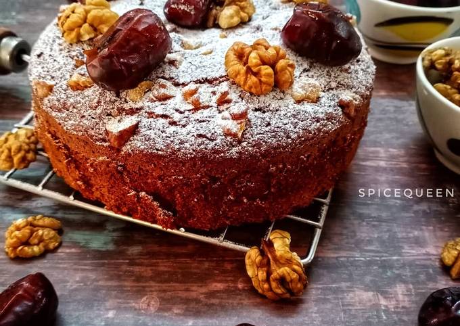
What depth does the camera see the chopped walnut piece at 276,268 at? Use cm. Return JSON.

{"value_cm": 34}

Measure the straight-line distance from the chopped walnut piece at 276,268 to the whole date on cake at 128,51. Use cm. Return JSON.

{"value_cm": 11}

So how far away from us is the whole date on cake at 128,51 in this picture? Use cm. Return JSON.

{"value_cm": 34}

